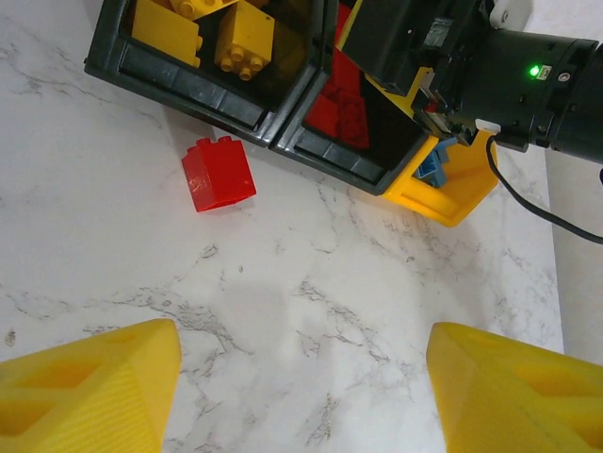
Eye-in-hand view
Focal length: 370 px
### If someone slid the red lego at pixel (x=217, y=169) farther out on the gripper's same side, would it move right or left as seen by the camera?
left

### Scanning this photo from top to bottom, which of the red lego at pixel (x=217, y=169) or the yellow lego at pixel (x=243, y=49) do you reach last?
the red lego

### Discarding the one that sits higher in the picture, which of the yellow lego at pixel (x=243, y=49) or the red lego at pixel (x=217, y=169) is kept?
the red lego

